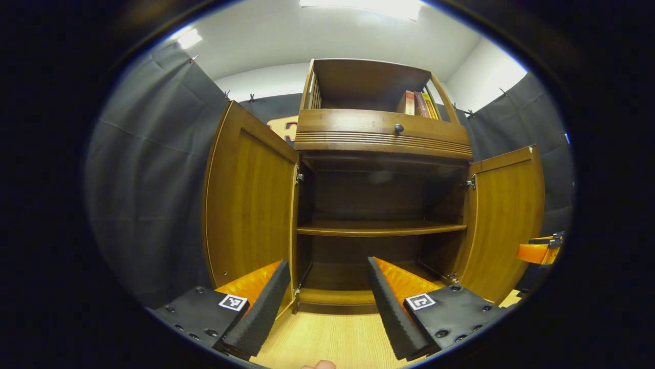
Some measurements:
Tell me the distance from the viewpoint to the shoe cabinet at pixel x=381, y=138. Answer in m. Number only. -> 0.41
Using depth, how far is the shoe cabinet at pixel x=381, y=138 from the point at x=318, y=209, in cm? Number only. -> 53
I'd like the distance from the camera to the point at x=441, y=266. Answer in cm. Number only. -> 46
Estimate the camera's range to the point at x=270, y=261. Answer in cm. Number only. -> 28
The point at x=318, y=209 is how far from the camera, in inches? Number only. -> 32
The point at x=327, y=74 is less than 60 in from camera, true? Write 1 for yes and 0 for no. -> 1
